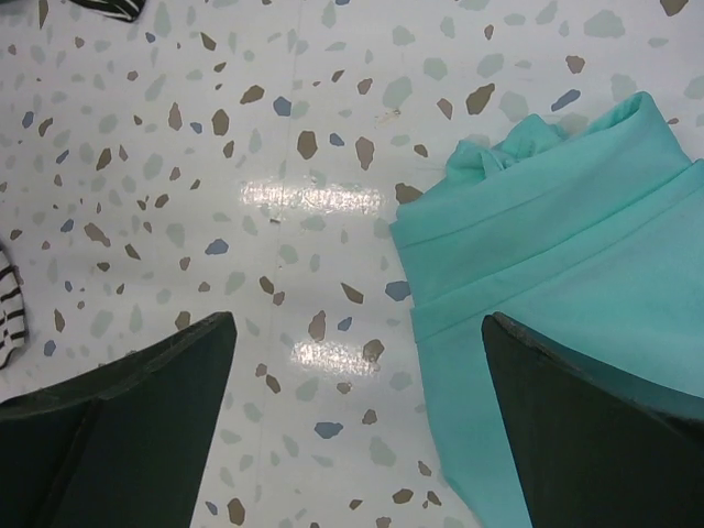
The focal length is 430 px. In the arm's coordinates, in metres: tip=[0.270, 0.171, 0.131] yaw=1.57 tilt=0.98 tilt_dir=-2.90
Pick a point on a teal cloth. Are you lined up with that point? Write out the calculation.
Teal cloth: pixel (553, 230)
Where the gripper would land if lowered vertically: (420, 312)
Error right in the picture ≈ 0.070 m
Error up in the picture ≈ 0.041 m
Picture right, in the arm's axes = (cos(yaw), sin(yaw)) = (cos(1.57), sin(1.57)) = (0.001, 1.000)
Picture up, in the arm's axes = (-sin(yaw), cos(yaw)) = (-1.000, 0.001)
Move = error right × picture right + error up × picture up = 0.070 × (0.001, 1.000) + 0.041 × (-1.000, 0.001) = (-0.041, 0.070) m
Target = tip + move = (0.270, 0.171) + (-0.041, 0.070) = (0.229, 0.241) m
Distance to move = √((-0.041)² + 0.070²) = 0.081 m
Lined up (within 0.02 m)? 0.081 ≥ 0.02, so no
